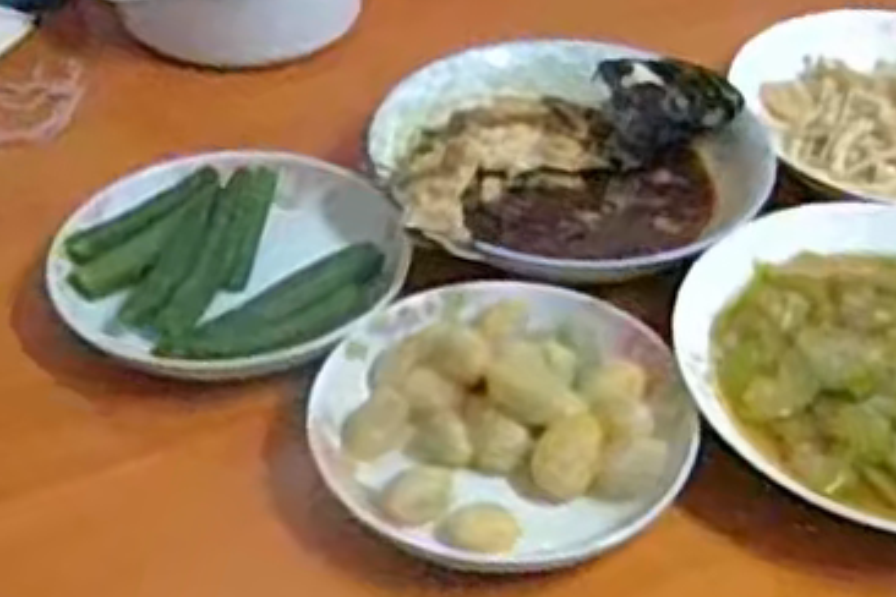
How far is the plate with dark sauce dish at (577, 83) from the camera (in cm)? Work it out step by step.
Opposite edges: (365, 160), (776, 160)
Real span ≈ 21.1 cm
Span in pixels = 776 - 365 = 411 px
Focal length ≈ 1390 px
Depth = focal length · real span / span in pixels = 1390 · 21.1 / 411 = 71.4 cm
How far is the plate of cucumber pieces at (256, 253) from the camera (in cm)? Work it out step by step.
Opposite edges: (42, 267), (408, 267)
Real span ≈ 16.9 cm
Span in pixels = 408 - 42 = 366 px
Depth = focal length · real span / span in pixels = 1390 · 16.9 / 366 = 64.2 cm
